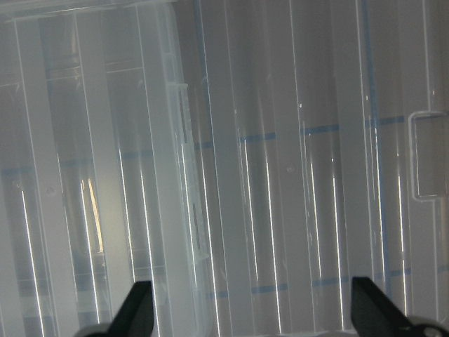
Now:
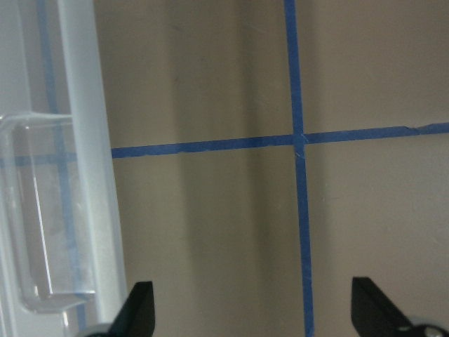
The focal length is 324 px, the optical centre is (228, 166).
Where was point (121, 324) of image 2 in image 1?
on the gripper
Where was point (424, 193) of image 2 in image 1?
out of view
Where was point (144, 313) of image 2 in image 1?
on the gripper
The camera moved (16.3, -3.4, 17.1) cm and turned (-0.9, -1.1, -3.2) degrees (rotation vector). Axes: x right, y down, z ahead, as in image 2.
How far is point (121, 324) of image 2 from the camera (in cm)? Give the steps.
Match in image 1: it moves with the camera, so can't triangulate
Depth by eye ≈ 11.1 cm
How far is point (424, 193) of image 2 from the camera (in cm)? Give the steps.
Match in image 1: out of view, so can't triangulate
Depth by eye ≈ 31.7 cm
